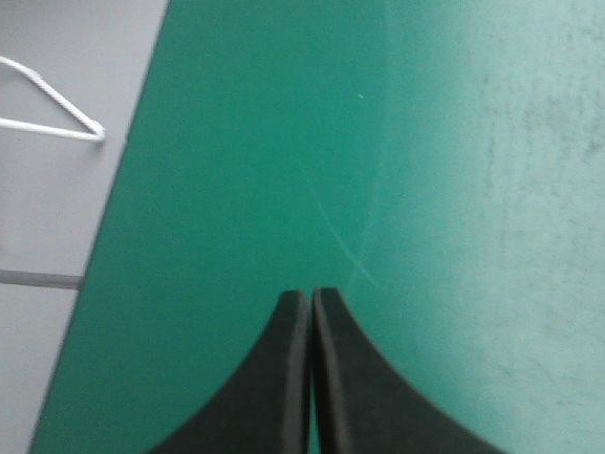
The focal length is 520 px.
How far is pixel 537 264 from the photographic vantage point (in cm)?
29.2

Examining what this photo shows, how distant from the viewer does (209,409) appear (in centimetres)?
7.4

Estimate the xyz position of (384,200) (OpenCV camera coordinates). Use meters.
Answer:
(0.051, -0.016, 0.323)

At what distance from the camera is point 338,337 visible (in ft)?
0.309

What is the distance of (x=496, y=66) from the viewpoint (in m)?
0.326

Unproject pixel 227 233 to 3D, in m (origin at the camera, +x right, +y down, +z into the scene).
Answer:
(-0.050, 0.004, 0.344)

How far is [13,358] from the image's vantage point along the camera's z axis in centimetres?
36.4

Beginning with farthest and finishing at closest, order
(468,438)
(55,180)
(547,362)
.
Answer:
(55,180)
(547,362)
(468,438)

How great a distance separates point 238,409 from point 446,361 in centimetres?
24.1

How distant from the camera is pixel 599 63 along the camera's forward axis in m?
0.310

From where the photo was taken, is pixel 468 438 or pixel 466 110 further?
pixel 466 110

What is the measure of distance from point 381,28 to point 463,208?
0.141 meters

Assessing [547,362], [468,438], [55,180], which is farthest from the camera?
[55,180]

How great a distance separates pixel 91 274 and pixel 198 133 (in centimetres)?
12.2

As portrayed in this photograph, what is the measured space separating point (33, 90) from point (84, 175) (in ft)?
0.332

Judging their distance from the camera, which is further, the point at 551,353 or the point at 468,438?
the point at 551,353

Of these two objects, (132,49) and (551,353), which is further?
(132,49)

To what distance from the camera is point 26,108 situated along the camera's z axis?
1.379ft

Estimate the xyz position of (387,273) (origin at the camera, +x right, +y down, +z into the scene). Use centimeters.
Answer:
(5.1, 2.7, 31.2)

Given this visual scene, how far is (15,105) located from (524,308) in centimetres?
40.8

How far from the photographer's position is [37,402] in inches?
13.77

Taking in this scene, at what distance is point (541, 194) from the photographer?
0.301m

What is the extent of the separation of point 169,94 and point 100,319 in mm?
168
